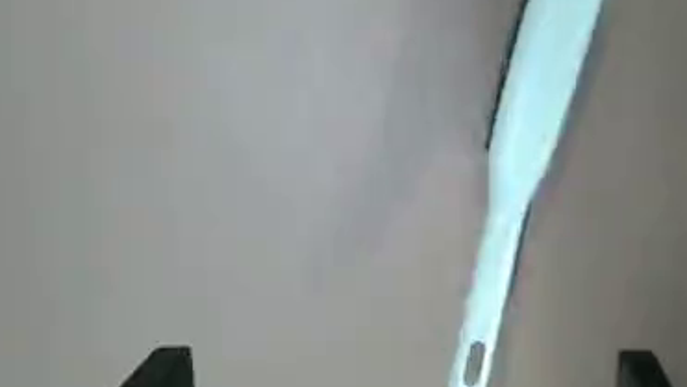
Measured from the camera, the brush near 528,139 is 44.0 cm away.
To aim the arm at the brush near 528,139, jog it 5.3 cm right and 0.8 cm up.
